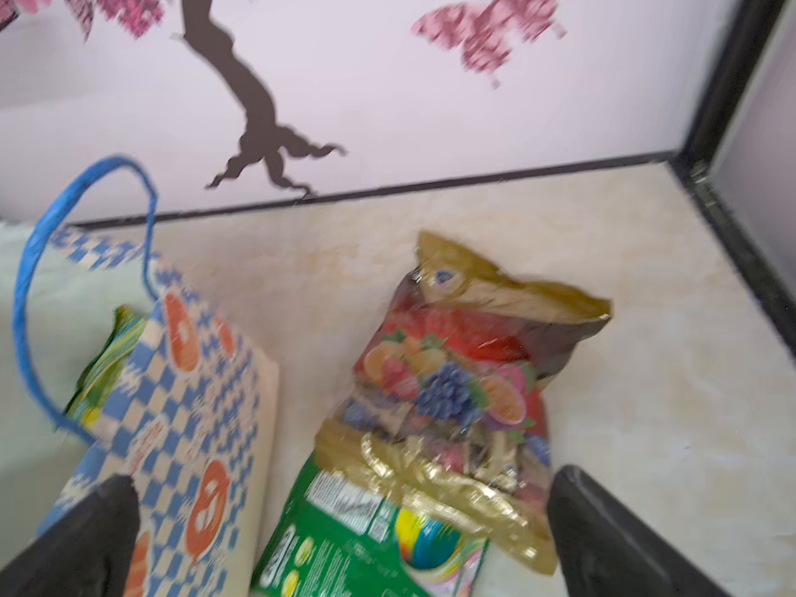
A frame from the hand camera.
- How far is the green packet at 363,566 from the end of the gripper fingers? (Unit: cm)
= 30.0
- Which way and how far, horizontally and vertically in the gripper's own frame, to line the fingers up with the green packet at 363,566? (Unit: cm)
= 1.4 right / 26.7 down
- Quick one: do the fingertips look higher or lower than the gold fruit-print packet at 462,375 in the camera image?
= lower
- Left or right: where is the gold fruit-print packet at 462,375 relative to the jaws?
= right
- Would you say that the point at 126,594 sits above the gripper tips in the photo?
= no
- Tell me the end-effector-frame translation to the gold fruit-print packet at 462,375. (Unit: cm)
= 10.0 right / 16.5 down / 22.5 forward
